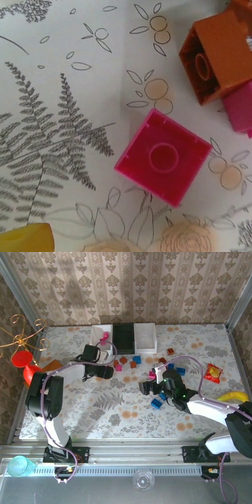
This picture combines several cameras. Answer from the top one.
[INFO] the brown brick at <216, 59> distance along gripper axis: 4 centimetres
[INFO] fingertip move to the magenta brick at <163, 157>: right: 0 centimetres, up: 2 centimetres and forward: 3 centimetres
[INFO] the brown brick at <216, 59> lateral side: right
